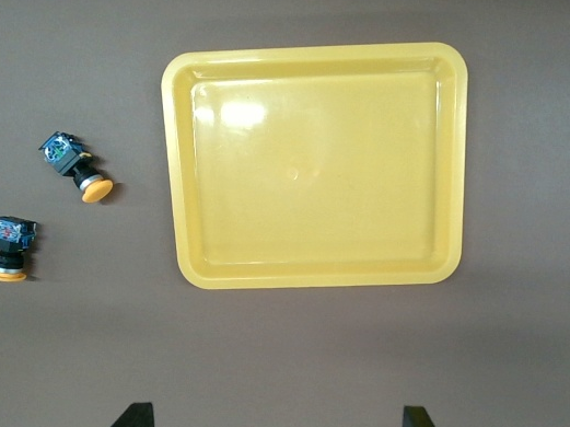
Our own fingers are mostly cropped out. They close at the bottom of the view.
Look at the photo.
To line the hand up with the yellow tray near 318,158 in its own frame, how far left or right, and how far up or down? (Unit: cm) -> Right: 2.4 cm, up: 14.1 cm
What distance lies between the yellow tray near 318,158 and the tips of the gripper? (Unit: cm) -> About 38.5 cm
